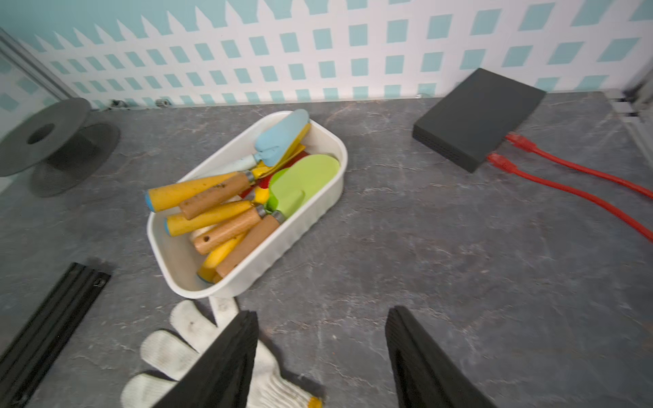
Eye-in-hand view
are my fingertips left of the green shovel at (303, 177)? Write 1 for yes and 0 for no. 0
Which vertical direction in the image takes the gripper away from the light blue shovel at (283, 136), down or up? Down
Which horizontal side of the robot's hand does the light blue shovel at (283, 136) occupy in the photo? Left
Does a forward move of 10 centimeters leave the gripper's fingertips short of the light blue shovel at (283, 136)? Write 1 for yes and 0 for no. 1
